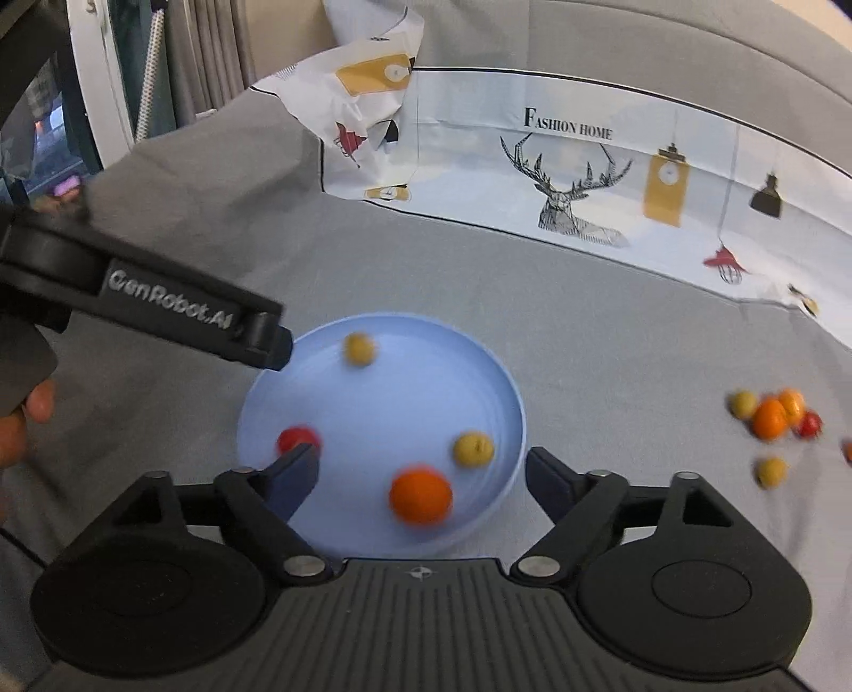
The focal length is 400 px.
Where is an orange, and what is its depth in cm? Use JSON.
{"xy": [421, 493], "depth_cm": 21.8}
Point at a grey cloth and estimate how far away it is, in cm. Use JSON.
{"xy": [625, 361], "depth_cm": 31.9}
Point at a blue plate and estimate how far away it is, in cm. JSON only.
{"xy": [433, 385], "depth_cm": 29.6}
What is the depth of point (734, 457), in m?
0.245
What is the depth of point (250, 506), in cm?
7.5
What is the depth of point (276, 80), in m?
0.407
